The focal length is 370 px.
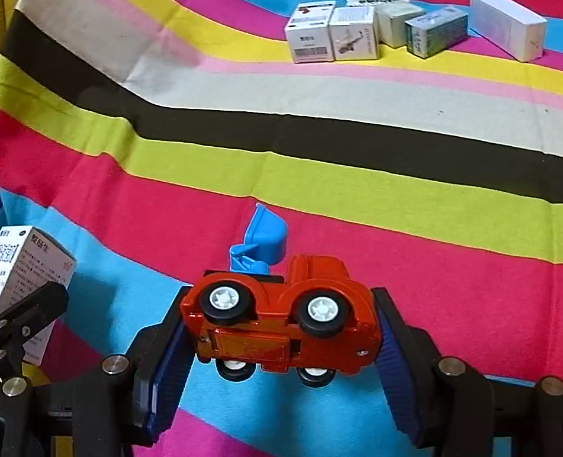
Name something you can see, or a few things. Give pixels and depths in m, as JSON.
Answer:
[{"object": "blue scoop", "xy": [261, 240], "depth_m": 0.126}, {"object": "red toy truck", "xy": [282, 316], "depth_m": 0.093}]

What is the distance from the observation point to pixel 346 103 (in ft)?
0.883

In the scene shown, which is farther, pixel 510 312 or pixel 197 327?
pixel 510 312

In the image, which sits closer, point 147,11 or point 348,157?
point 348,157

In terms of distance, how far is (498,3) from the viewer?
255mm

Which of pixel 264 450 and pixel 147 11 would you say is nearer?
pixel 264 450

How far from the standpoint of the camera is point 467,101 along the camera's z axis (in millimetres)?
242

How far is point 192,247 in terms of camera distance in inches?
8.65

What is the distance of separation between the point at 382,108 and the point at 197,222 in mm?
158

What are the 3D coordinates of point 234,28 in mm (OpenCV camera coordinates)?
(-53, -223, 364)

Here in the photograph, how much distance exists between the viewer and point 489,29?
0.276m

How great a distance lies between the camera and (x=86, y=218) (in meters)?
0.251

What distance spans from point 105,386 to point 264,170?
7.63 inches

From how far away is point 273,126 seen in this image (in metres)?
0.270

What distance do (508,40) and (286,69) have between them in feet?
0.714

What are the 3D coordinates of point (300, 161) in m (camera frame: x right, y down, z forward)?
(0.013, -0.045, 0.242)

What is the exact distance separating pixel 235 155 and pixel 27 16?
252 millimetres

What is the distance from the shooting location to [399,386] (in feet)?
0.261
